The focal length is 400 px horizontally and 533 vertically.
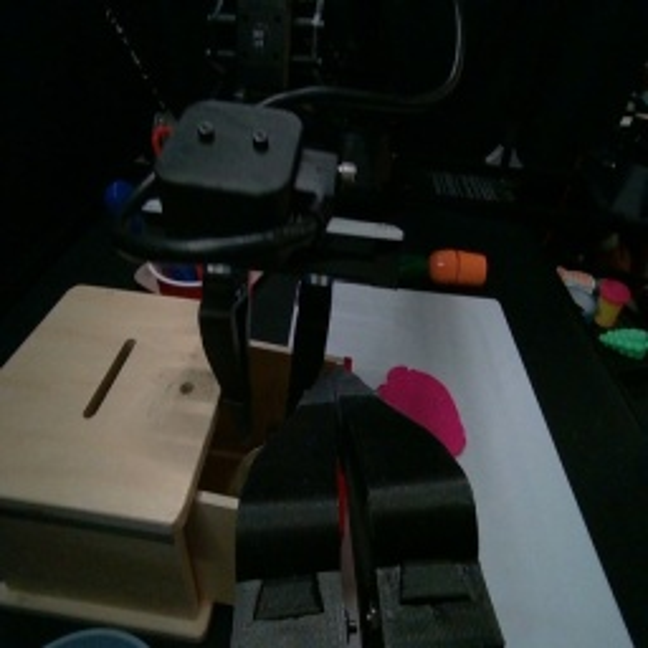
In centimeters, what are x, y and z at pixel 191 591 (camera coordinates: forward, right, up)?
(20.5, -7.1, -10.2)

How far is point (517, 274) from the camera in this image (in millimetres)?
485

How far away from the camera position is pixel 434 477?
7.6 centimetres

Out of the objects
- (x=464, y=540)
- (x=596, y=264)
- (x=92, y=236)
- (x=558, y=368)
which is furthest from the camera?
(x=596, y=264)

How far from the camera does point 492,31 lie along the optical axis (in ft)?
1.805

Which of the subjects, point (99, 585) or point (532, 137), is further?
point (532, 137)

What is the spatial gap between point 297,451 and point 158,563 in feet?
0.463

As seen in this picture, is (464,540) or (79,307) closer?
(464,540)

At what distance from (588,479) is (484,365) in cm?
10.8

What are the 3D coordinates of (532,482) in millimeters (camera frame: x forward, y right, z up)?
(296, 156, -86)

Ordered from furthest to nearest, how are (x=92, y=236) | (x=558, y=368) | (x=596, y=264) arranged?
(x=596, y=264) > (x=92, y=236) > (x=558, y=368)

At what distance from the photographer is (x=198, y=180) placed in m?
0.132

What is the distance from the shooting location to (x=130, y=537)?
0.182m

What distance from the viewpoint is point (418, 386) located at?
1.144ft

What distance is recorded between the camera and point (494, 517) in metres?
0.277

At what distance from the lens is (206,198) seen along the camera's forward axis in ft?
0.438

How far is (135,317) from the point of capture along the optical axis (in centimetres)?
24.7

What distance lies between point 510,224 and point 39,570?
0.591 metres

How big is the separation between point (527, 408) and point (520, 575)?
0.125 m

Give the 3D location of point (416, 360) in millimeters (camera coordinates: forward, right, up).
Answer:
(373, 85, -22)

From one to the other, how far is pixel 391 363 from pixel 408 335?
4.0 cm

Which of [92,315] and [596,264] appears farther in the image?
[596,264]

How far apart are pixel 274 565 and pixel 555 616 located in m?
0.243
